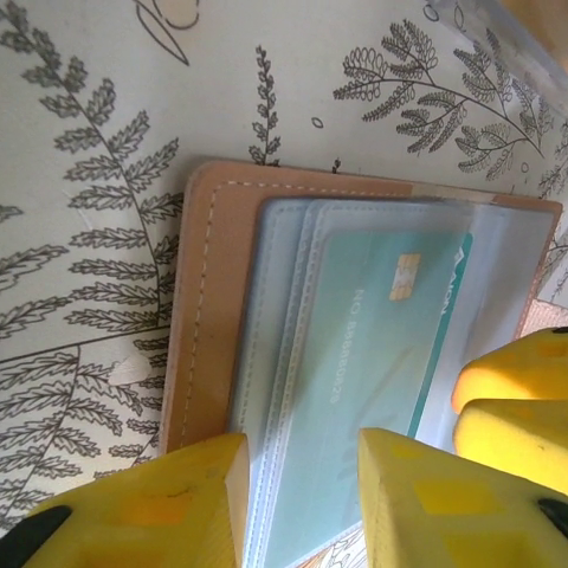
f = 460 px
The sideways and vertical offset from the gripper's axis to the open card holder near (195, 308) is 1.9 centimeters to the left and 3.4 centimeters up.
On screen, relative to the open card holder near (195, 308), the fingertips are lower.
